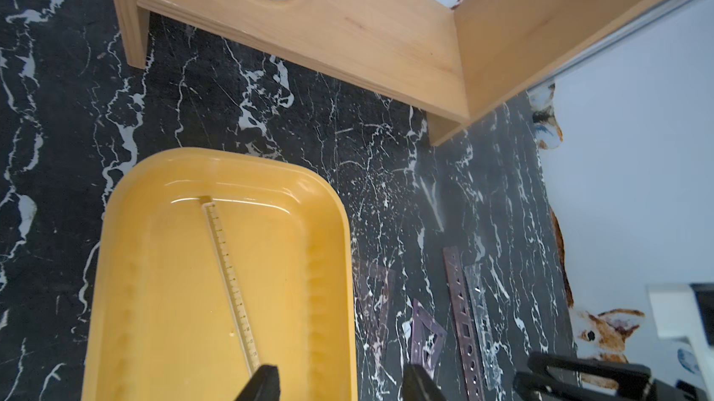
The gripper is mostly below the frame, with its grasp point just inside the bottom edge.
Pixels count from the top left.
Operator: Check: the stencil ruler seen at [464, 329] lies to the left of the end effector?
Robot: No.
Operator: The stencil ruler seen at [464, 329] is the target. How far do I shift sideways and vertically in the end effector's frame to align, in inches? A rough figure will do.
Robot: 7 in right / 8 in down.
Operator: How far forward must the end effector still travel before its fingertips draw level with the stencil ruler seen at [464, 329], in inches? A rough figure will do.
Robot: 9 in.
